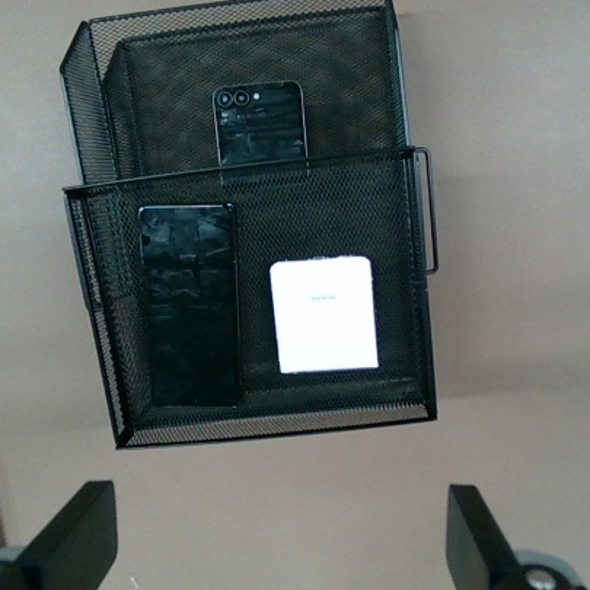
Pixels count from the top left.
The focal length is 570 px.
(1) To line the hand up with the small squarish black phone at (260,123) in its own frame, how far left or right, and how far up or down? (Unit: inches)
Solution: Move the gripper 1.5in to the left and 6.4in up.
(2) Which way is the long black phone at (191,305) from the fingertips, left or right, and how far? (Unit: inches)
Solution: Approximately 3.4in to the left.
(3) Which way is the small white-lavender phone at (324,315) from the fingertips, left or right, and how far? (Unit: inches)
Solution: Approximately 0.5in to the right.
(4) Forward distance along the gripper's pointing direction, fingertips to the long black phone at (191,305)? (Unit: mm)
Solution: 265mm or so.
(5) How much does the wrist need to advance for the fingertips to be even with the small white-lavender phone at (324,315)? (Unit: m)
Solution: 0.253m in the pointing direction.
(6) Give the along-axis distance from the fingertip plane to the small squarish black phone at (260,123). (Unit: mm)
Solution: 305mm forward.
